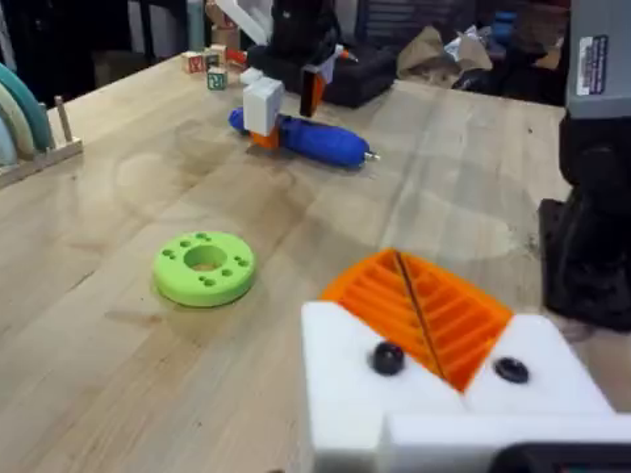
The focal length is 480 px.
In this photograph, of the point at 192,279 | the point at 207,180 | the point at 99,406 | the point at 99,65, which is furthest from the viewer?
the point at 99,65

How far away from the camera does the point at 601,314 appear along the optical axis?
0.418 m

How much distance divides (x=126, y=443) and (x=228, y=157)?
16.05 inches

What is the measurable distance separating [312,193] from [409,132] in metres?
0.256

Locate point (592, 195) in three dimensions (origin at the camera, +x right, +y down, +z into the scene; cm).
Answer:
(23.1, -3.5, 42.0)

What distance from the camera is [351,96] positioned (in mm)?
792

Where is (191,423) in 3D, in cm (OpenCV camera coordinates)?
(-8.1, 12.2, 30.6)

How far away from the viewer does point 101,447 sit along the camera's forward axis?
286 mm

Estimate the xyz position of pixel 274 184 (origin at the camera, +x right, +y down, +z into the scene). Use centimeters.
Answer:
(-5.0, -6.2, 57.4)

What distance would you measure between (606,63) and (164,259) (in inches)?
14.90

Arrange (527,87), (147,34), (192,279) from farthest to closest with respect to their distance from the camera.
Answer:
(147,34)
(527,87)
(192,279)

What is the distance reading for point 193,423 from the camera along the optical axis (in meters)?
0.306

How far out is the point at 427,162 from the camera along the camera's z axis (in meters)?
0.660

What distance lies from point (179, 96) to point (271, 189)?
0.343 meters

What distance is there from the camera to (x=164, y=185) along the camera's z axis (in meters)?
0.550

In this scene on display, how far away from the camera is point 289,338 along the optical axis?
1.229 ft

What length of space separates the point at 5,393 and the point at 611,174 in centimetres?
48.0

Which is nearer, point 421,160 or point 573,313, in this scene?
point 573,313

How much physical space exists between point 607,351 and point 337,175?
0.337m

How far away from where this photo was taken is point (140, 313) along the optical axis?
381 millimetres

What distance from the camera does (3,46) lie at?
254.8cm

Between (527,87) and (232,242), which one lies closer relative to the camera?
(232,242)

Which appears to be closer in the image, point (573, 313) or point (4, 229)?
point (573, 313)
